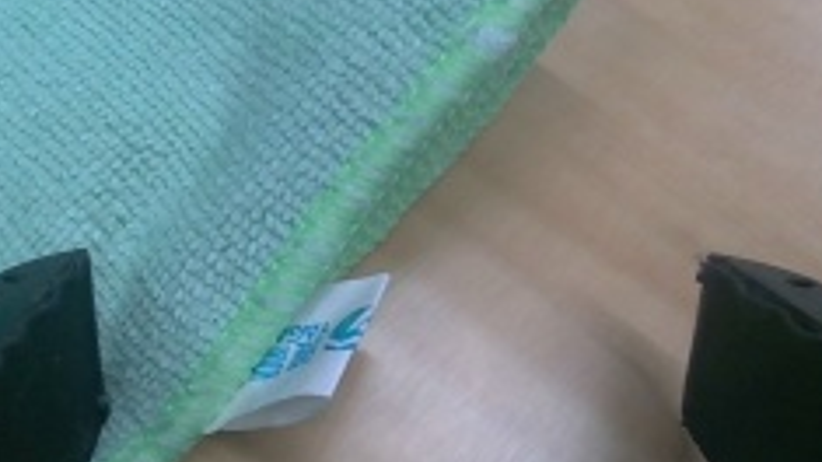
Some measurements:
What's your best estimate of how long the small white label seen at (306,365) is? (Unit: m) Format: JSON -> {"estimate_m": 0.024}
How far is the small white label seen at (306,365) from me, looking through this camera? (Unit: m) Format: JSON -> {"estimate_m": 0.091}
